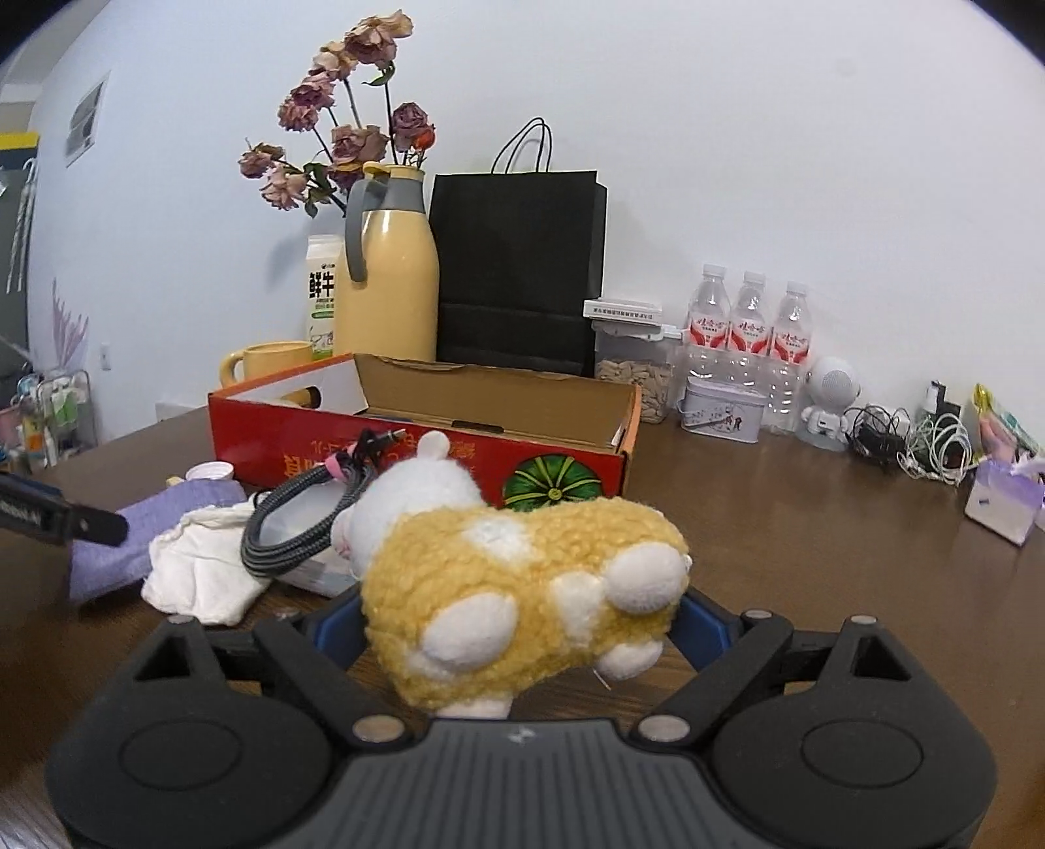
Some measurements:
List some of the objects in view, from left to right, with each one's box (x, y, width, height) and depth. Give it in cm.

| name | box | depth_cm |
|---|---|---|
| white cloth glove | [142, 500, 128, 126] | 21.4 |
| red cardboard box | [209, 355, 432, 154] | 54.5 |
| yellow mug | [219, 341, 94, 46] | 52.5 |
| yellow thermos jug | [334, 162, 105, 199] | 55.0 |
| black paper bag | [430, 171, 176, 205] | 61.8 |
| clear plastic food jar | [595, 322, 86, 101] | 60.2 |
| clear plastic water bottle | [686, 264, 45, 115] | 62.8 |
| clear plastic water bottle | [726, 272, 44, 116] | 61.6 |
| clear plastic water bottle | [763, 282, 49, 150] | 59.5 |

